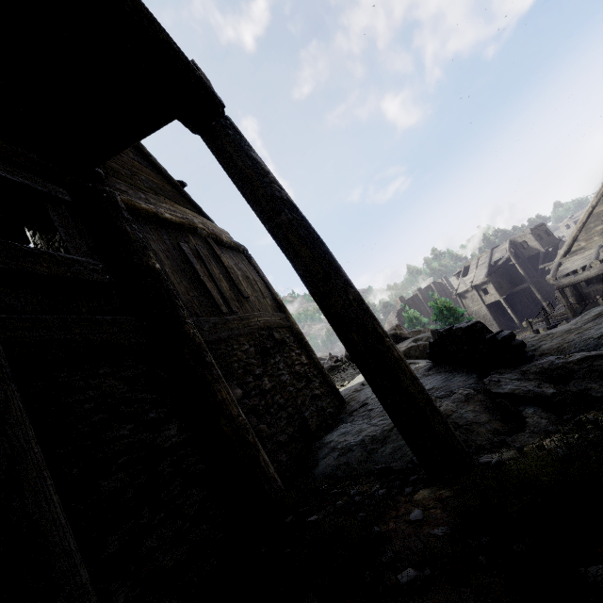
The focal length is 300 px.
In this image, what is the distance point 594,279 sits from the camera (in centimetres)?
2080

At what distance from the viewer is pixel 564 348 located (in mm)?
4367

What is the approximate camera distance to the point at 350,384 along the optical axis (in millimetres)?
11234

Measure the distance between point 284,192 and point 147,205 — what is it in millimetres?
3235

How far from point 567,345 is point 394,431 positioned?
9.17 feet

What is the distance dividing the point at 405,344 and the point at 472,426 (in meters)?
11.6

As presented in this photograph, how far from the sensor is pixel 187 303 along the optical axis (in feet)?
15.3

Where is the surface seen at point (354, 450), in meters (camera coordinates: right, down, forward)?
(0.73, 2.05, 4.15)

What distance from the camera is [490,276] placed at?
3781 centimetres

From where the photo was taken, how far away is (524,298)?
39.3 metres

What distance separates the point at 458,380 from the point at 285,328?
4229 mm

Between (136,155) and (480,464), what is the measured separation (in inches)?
292

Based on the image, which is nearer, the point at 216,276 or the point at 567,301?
the point at 216,276

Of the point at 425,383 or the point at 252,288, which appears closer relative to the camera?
the point at 425,383

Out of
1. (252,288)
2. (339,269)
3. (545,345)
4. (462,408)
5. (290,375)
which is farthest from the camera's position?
(252,288)

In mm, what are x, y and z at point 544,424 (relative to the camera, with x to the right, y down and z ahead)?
(2309, 1170, 2869)

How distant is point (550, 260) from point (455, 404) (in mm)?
46088

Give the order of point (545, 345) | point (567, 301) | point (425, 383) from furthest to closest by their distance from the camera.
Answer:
point (567, 301)
point (425, 383)
point (545, 345)

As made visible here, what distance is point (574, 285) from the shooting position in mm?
19344

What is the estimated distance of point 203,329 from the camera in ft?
14.9

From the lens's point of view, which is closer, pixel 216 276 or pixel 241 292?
pixel 216 276

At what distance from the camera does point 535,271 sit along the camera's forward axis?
37.5m

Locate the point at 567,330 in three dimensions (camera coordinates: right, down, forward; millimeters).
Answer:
(4176, 451, 4730)
